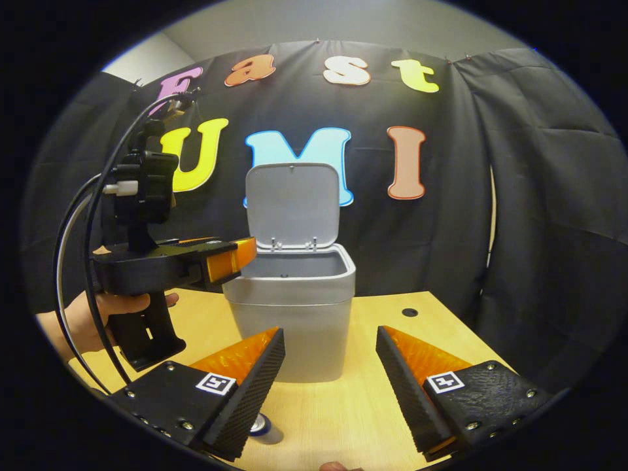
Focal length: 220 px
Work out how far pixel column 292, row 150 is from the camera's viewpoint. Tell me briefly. Pixel column 292, row 150 sits 61.1 cm from the camera.
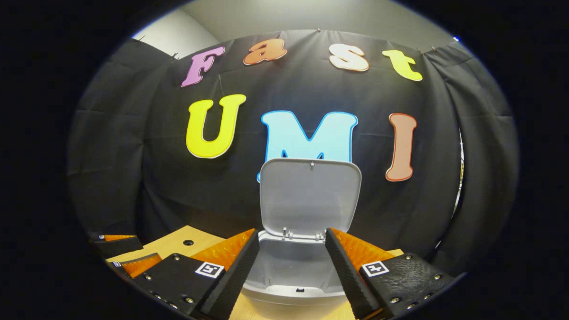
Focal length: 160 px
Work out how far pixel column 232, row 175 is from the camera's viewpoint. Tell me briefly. Pixel column 232, row 175 sits 56.1 cm from the camera.
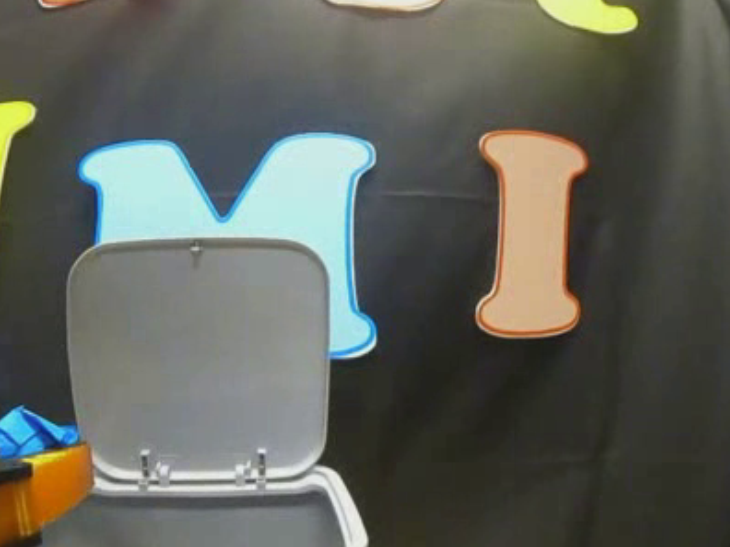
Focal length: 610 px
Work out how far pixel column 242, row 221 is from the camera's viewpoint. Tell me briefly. Pixel column 242, row 221 sits 65.0 cm from the camera.
